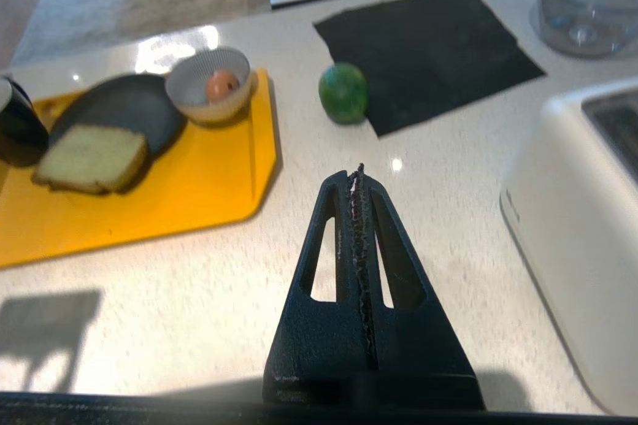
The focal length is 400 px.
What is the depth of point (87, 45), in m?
2.259
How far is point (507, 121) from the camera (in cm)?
48.1
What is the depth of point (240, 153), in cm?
51.7
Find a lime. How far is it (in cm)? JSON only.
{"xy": [342, 82], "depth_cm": 47.5}
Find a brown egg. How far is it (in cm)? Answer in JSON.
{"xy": [222, 83], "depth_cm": 52.5}
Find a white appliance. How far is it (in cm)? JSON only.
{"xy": [601, 199], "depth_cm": 25.4}
